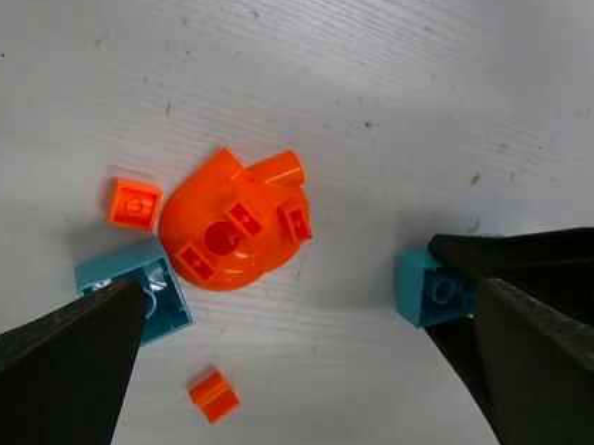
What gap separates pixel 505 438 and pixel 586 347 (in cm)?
4.5

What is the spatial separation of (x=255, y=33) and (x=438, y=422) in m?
0.238

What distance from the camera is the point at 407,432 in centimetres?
31.0

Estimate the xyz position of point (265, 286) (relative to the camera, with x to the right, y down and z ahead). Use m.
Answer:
(-0.014, 0.028, 0.244)

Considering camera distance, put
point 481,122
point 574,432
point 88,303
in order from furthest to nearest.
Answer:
1. point 481,122
2. point 88,303
3. point 574,432

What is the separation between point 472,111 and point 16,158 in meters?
0.193

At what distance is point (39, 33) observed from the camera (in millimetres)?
182

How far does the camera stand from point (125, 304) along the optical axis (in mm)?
142

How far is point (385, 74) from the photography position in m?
0.236

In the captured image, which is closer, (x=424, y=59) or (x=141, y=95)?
(x=141, y=95)

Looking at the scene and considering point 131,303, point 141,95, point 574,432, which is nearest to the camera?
point 574,432

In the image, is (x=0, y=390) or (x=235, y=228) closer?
(x=0, y=390)

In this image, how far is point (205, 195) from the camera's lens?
0.209 m

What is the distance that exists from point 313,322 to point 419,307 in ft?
0.164

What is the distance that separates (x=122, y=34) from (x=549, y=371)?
6.58 inches

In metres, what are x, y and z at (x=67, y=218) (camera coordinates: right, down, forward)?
(-0.082, -0.001, 0.203)

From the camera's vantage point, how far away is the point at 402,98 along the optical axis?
24.3cm

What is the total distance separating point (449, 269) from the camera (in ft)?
0.823

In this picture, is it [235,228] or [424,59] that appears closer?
[235,228]

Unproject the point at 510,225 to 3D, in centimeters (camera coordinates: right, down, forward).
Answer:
(11.5, 0.2, 29.3)

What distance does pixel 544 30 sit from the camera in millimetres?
262

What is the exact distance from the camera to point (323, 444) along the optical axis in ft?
0.940

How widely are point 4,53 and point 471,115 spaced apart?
19.3 centimetres
